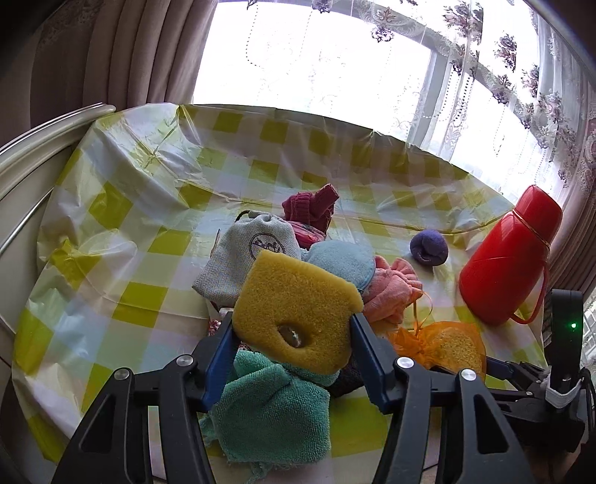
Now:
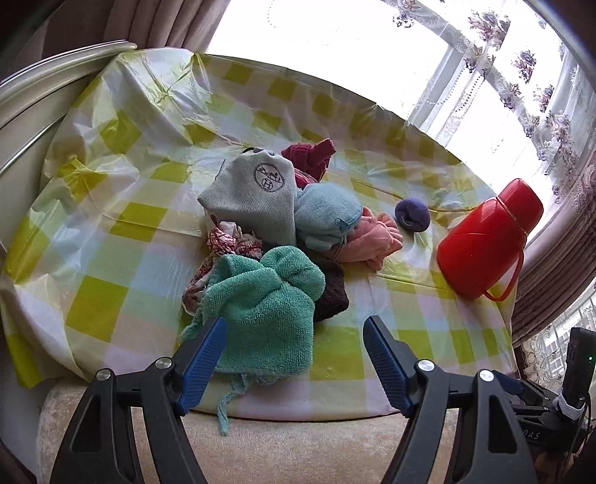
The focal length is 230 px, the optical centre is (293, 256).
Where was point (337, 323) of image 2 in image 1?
[357, 395]
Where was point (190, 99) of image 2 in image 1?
[180, 158]
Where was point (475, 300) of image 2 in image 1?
[503, 324]
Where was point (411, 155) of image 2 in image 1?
[418, 178]
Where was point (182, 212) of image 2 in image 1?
[184, 290]
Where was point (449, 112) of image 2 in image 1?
[446, 123]
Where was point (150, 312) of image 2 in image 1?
hidden
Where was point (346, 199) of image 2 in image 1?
[356, 258]
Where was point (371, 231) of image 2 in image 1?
[388, 288]
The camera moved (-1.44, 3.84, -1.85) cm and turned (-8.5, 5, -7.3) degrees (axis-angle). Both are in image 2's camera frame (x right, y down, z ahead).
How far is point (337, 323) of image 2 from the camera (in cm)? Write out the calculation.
Same point in image 1: (357, 395)
Lens distortion: too large to triangulate
Depth by eye ≈ 21.7 cm
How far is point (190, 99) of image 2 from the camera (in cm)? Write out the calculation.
Same point in image 1: (180, 158)
Lens distortion: too large to triangulate
Depth by eye ≈ 32.6 cm
